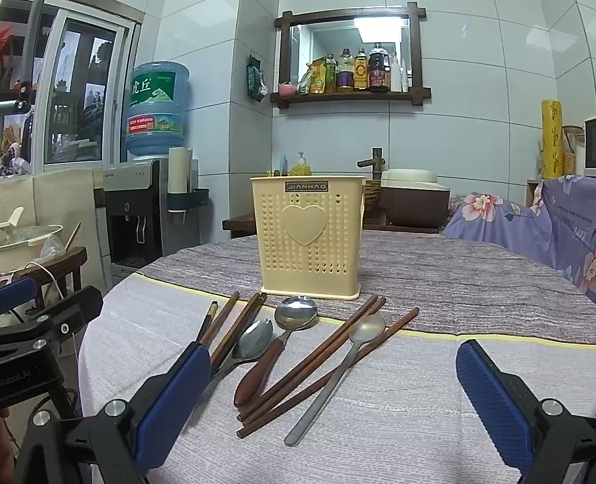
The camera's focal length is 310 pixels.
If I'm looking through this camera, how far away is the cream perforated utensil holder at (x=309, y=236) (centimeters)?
The camera is 37.3 cm from the cream perforated utensil holder at (x=309, y=236).
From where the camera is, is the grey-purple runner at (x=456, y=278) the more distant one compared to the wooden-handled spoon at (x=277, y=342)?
Yes
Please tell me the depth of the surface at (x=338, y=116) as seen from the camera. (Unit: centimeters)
About 138.9 cm from the camera.
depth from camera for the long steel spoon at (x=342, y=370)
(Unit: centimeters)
22.9 cm or so.
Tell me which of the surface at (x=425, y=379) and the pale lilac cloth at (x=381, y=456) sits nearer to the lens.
That would be the pale lilac cloth at (x=381, y=456).
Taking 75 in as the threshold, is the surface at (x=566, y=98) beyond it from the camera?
No
